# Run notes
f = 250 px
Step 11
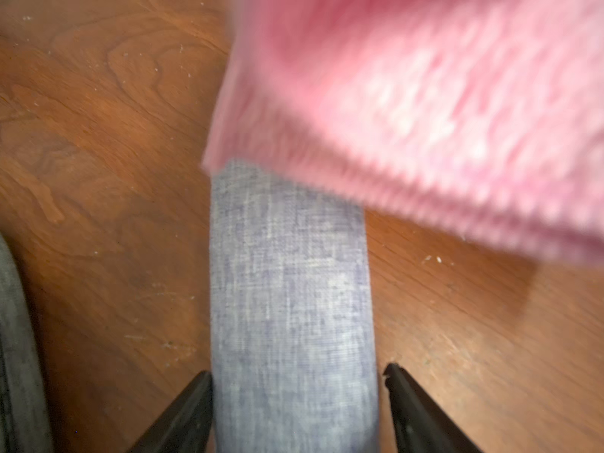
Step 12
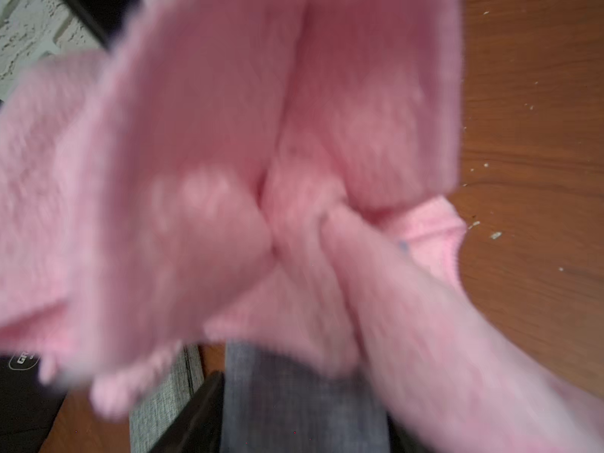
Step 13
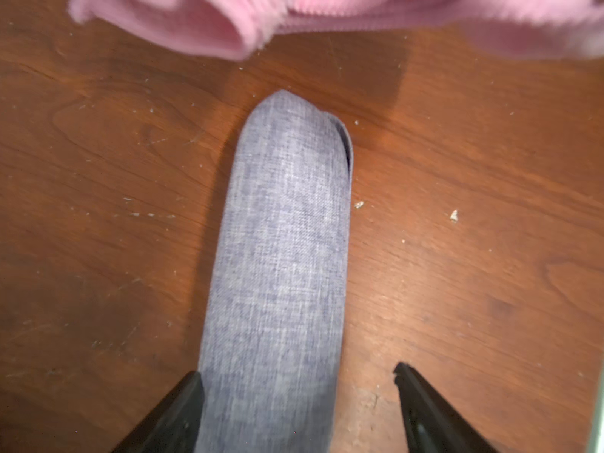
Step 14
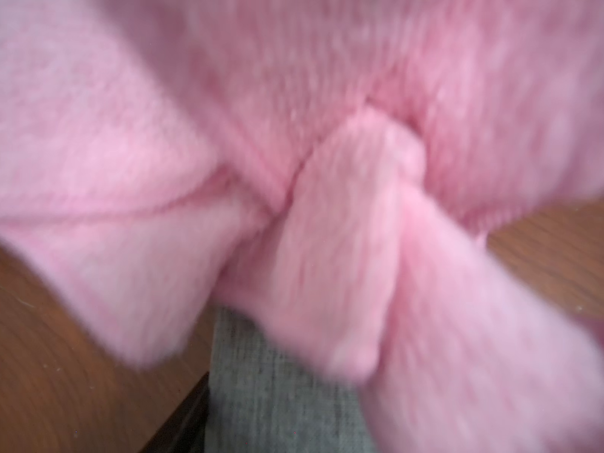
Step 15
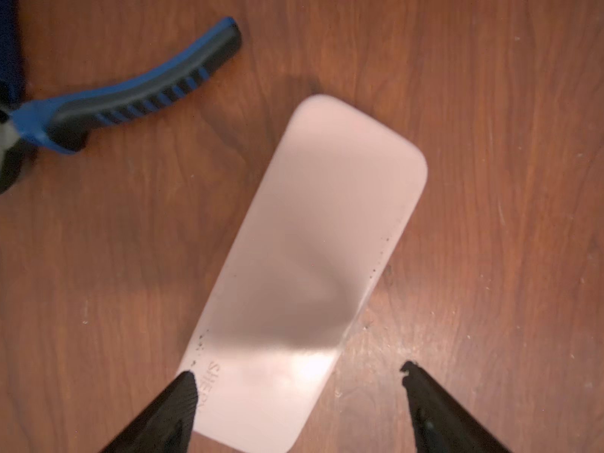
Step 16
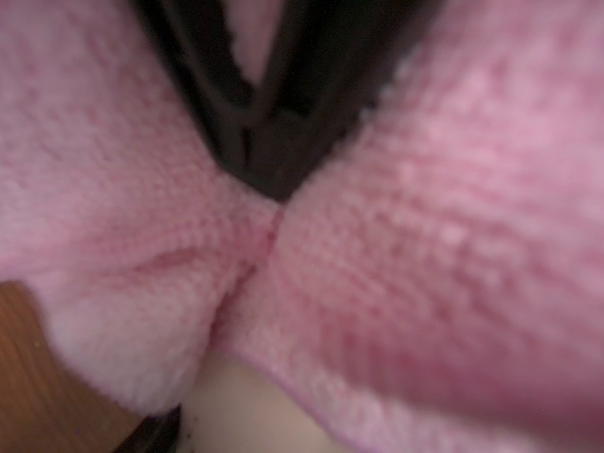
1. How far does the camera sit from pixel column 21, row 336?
The camera is separated from pixel column 21, row 336 by 0.109 m.
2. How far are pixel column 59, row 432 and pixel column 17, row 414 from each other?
Pixel column 17, row 414 lies at a distance from pixel column 59, row 432 of about 0.020 m.
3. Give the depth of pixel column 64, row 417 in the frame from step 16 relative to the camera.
Seen from the camera, pixel column 64, row 417 in the frame from step 16 lies at a depth of 0.101 m.
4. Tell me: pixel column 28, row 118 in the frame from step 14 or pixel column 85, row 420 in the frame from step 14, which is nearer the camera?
Out of pixel column 28, row 118 in the frame from step 14 and pixel column 85, row 420 in the frame from step 14, closest to the camera is pixel column 28, row 118 in the frame from step 14.
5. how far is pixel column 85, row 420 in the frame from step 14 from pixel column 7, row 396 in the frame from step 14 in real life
A string stretched from pixel column 7, row 396 in the frame from step 14 to pixel column 85, row 420 in the frame from step 14 would measure 0.048 m.
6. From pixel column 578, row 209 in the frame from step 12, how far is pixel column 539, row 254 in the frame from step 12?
Going straight from pixel column 578, row 209 in the frame from step 12 to pixel column 539, row 254 in the frame from step 12 covers 0.029 m.
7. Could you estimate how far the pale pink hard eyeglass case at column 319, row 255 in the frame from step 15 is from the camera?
Along the camera's viewing axis, the pale pink hard eyeglass case at column 319, row 255 in the frame from step 15 is 0.119 m out.
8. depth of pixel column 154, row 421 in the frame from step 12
Pixel column 154, row 421 in the frame from step 12 lies at roughly 0.176 m from the camera.
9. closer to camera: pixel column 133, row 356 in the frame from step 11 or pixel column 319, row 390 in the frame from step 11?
Weighing pixel column 133, row 356 in the frame from step 11 against pixel column 319, row 390 in the frame from step 11 for camera distance, the nearer is pixel column 319, row 390 in the frame from step 11.
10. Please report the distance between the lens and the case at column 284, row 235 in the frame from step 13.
The camera's distance to the case at column 284, row 235 in the frame from step 13 comes out to 0.110 m.
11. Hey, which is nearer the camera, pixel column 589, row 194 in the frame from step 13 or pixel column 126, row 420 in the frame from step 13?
The nearer to the camera, of pixel column 589, row 194 in the frame from step 13 and pixel column 126, row 420 in the frame from step 13, is pixel column 126, row 420 in the frame from step 13.
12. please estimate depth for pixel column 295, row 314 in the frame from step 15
Pixel column 295, row 314 in the frame from step 15 appears at a camera distance of 0.121 m.
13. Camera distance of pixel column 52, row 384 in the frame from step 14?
Pixel column 52, row 384 in the frame from step 14 is at a depth of 0.123 m.
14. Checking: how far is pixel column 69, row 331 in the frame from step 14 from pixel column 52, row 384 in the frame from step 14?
The Euclidean distance from pixel column 69, row 331 in the frame from step 14 to pixel column 52, row 384 in the frame from step 14 measures 0.023 m.
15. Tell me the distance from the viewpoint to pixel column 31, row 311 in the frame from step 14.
Pixel column 31, row 311 in the frame from step 14 has a depth from the camera of 0.135 m.
